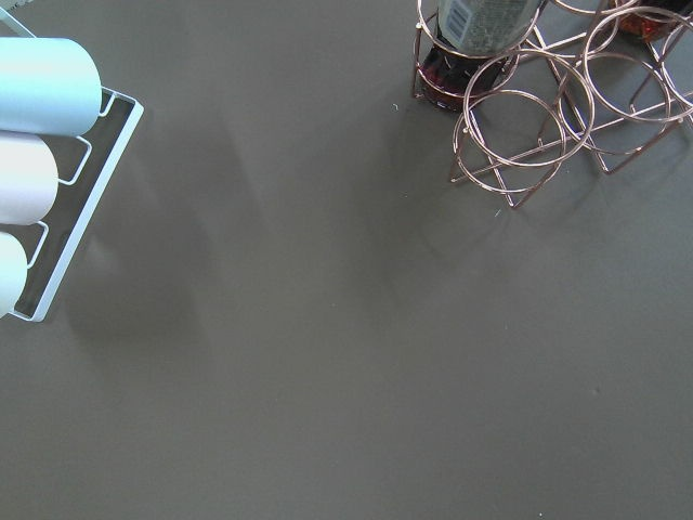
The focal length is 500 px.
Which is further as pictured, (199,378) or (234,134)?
(234,134)

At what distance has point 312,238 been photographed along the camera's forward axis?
1.517 feet

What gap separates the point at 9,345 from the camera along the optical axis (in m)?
0.47

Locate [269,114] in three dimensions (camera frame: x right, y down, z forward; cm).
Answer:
(-7.5, -14.3, 48.6)

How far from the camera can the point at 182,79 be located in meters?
0.50

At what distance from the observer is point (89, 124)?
16.44 inches

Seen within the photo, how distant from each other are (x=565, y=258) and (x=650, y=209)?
3.39 inches

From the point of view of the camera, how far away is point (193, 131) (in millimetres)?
491

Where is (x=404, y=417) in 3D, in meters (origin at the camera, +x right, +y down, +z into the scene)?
(0.049, 0.133, 0.429)

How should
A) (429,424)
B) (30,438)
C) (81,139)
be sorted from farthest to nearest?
(81,139) > (30,438) > (429,424)

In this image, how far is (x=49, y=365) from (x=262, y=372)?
202 mm

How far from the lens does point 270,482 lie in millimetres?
430

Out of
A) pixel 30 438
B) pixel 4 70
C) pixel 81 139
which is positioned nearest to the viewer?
pixel 4 70

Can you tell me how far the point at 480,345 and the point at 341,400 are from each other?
0.13 metres

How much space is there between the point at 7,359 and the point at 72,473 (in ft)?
0.41

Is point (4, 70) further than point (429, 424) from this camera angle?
No

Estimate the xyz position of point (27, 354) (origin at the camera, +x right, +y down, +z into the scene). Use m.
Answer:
(-0.298, 0.087, 0.468)

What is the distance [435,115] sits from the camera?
18.56 inches

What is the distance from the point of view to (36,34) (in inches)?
20.66

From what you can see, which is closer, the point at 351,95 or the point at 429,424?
the point at 429,424

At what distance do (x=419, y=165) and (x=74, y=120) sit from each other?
0.967ft

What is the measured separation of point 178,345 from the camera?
457 mm

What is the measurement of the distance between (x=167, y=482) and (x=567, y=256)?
402 mm
